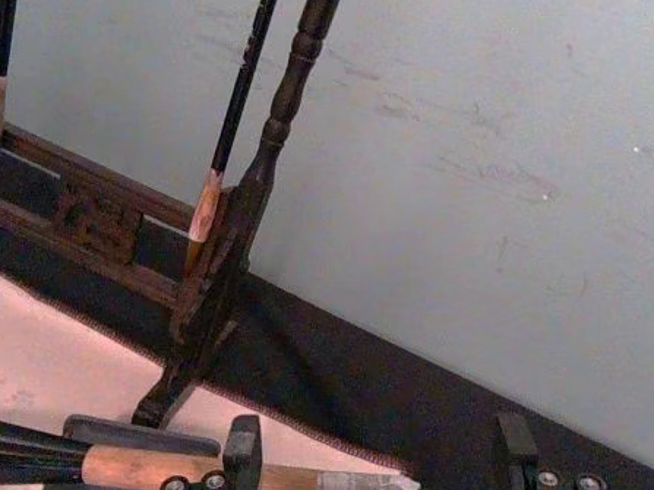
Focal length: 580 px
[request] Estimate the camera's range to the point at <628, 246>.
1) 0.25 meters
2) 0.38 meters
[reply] 2) 0.38 meters
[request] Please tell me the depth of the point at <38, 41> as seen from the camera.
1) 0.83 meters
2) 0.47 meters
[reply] 2) 0.47 meters
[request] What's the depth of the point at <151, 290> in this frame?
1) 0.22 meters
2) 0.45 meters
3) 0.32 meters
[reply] 3) 0.32 meters
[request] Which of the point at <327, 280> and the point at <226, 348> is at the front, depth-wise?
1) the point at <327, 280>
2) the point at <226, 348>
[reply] 2) the point at <226, 348>
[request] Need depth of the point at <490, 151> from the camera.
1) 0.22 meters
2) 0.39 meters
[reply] 2) 0.39 meters
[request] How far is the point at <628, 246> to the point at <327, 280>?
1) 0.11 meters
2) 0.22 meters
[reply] 2) 0.22 meters
